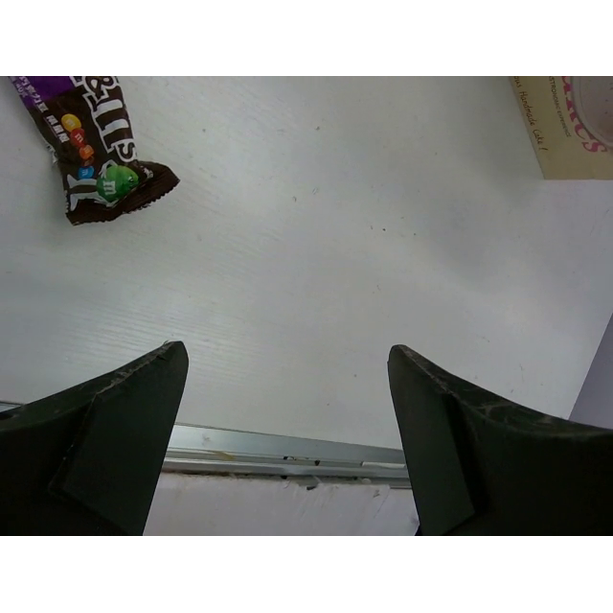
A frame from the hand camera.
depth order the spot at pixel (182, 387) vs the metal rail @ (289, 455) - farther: The metal rail @ (289, 455)
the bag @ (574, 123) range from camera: 36.3 cm
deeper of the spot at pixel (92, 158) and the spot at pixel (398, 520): The spot at pixel (398, 520)
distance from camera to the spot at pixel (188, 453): 29.4 cm
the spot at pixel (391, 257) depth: 35.0 cm
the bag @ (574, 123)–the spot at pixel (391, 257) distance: 22.7 cm
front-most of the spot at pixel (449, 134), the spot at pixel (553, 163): The spot at pixel (449, 134)
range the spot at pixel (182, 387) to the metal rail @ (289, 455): 23.0 cm
